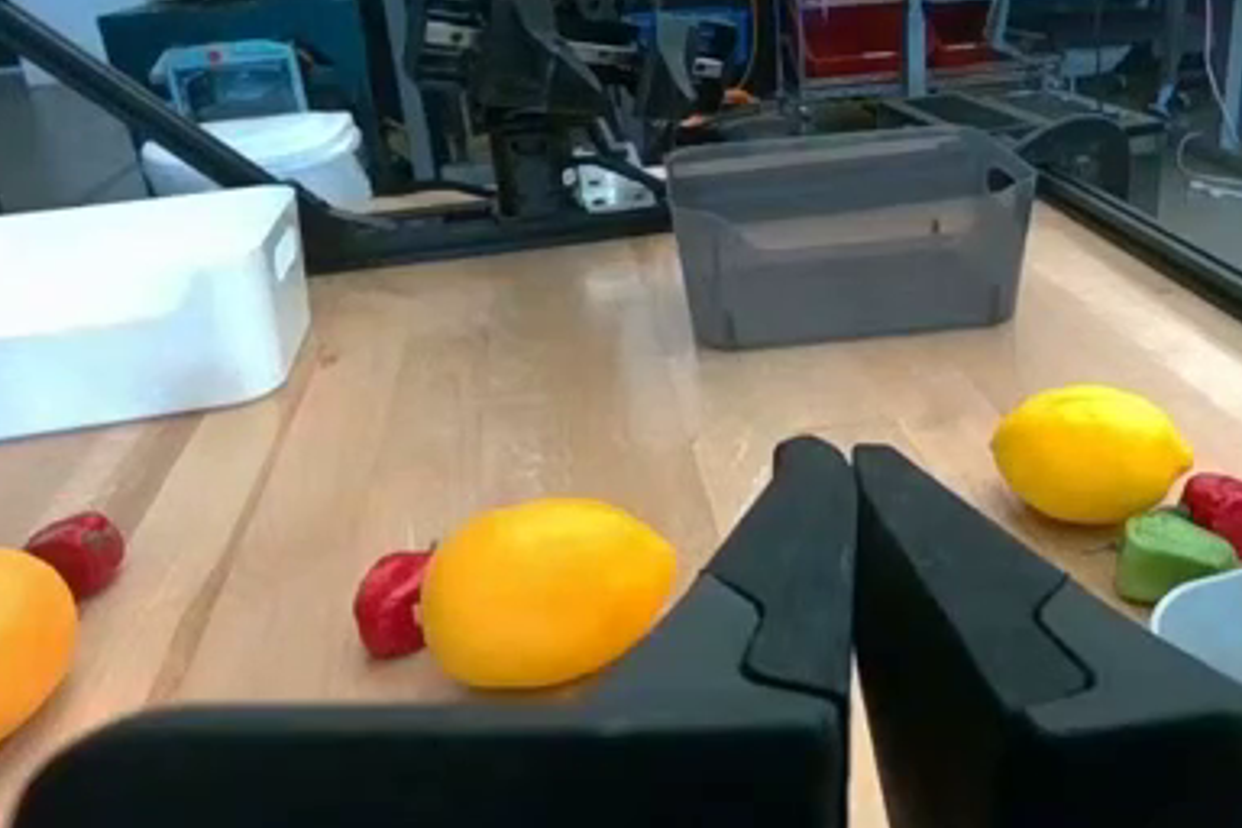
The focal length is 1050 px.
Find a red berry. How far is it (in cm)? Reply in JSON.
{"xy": [389, 590], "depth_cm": 35.2}
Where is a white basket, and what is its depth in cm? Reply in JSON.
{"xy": [11, 344], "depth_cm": 49.4}
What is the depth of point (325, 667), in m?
0.349
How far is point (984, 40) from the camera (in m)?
3.796
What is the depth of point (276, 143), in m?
2.327
